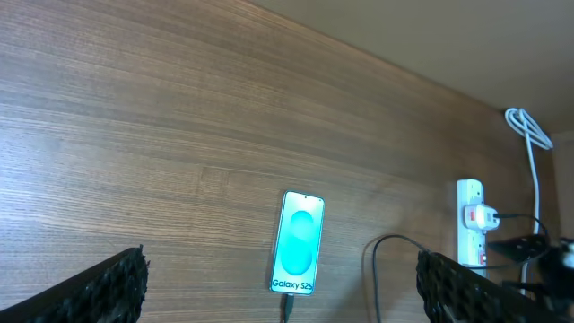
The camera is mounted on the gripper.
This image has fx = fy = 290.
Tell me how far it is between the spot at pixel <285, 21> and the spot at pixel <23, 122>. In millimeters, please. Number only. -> 398
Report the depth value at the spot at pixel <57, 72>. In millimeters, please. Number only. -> 347
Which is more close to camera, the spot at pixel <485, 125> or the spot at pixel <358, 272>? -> spot at pixel <358, 272>
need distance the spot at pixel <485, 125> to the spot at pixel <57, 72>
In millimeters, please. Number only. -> 850
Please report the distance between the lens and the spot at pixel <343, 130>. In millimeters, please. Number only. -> 518
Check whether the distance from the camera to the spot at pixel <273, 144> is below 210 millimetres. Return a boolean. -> false
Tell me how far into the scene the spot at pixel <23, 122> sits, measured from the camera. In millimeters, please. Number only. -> 325
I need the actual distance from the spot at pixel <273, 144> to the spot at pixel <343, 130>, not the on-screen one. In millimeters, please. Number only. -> 140
